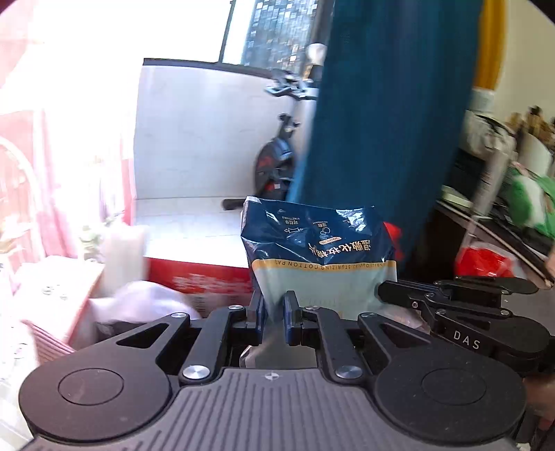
Q: Given 700 mm, is the red cardboard box @ (205, 277) nearer the camera than that? (yes/no)
A: Yes
Q: How far from the camera would you say the spot at (345, 21) is? A rough figure will do. Tell me briefly.
A: About 293 mm.
Q: Seen from the camera, which is farther off, the spot at (209, 354) or the teal curtain @ (388, 103)? Tell me briefly.
A: Farther: the teal curtain @ (388, 103)
Q: Estimate the distance that separates the red cardboard box @ (205, 277) and the teal curtain @ (388, 103). A rough figure will do. Tell me briefly.
A: roughly 390 mm
Q: Given the spot at (311, 68) and the spot at (140, 218), return the one farther from the camera. Tell me briefly.
A: The spot at (311, 68) is further.
Q: Please verify whether the lens is less than 300 mm from the spot at (67, 245). (yes/no)
A: No
Q: Estimate depth: the spot at (86, 305). A rough figure will do. Tell me briefly.
A: About 216 mm.
